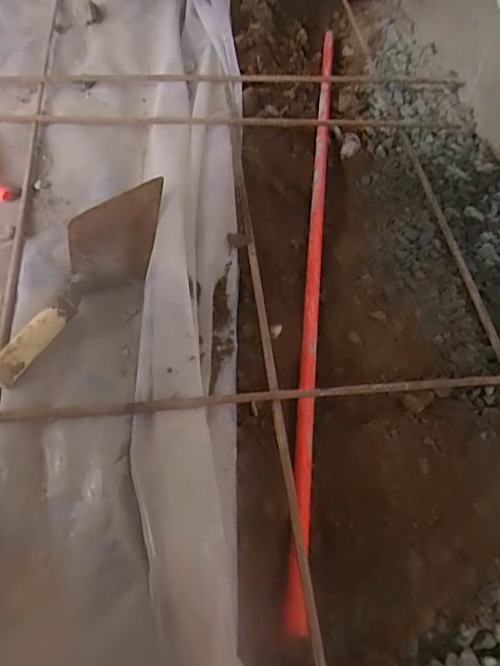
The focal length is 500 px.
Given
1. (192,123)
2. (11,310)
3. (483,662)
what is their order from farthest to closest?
(192,123)
(11,310)
(483,662)

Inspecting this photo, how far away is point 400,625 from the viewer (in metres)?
0.496

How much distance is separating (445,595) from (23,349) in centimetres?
51.6

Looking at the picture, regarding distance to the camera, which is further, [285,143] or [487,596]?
[285,143]

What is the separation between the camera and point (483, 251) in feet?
2.634

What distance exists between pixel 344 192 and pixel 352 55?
0.555 metres

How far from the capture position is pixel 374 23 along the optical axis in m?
1.260

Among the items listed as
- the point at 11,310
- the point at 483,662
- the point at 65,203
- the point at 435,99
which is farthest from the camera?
the point at 435,99

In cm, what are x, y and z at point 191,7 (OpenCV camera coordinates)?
(-14.1, -78.2, 121.0)

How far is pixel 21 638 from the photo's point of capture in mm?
455

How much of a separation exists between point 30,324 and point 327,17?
47.79 inches

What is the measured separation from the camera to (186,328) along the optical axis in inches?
23.71

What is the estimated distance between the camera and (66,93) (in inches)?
36.87

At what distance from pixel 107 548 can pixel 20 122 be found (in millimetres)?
736

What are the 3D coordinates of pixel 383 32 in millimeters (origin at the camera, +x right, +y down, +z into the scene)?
(328, -742, 1244)

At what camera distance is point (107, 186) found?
82.0 cm

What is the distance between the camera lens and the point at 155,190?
2.321 ft

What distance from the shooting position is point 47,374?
0.579m

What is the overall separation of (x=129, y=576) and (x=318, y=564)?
0.684 feet

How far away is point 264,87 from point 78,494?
843 mm

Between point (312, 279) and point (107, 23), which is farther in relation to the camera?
point (107, 23)

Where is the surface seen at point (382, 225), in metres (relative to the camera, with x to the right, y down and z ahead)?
(0.219, -0.179, 0.834)

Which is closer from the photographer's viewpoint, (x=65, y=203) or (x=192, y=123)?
(x=65, y=203)
